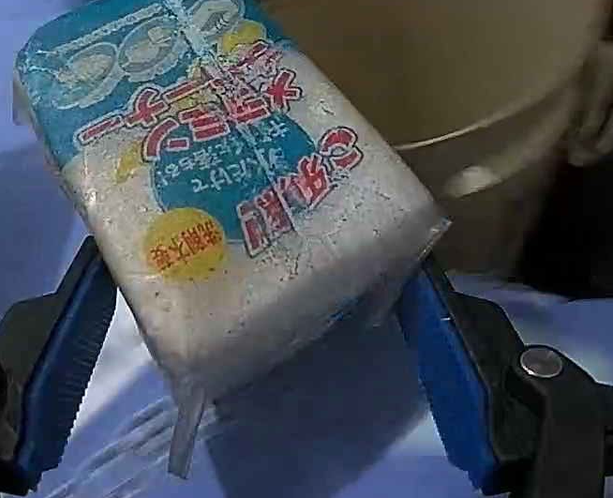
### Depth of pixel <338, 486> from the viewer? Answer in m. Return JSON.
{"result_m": 0.122}

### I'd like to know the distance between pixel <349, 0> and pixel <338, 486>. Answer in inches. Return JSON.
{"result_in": 11.3}

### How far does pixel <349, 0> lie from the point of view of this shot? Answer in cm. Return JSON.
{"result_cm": 32.5}

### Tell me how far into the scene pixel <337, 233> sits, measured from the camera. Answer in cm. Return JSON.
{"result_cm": 10.1}

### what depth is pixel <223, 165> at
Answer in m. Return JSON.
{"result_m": 0.105}

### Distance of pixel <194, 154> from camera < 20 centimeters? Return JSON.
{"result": true}

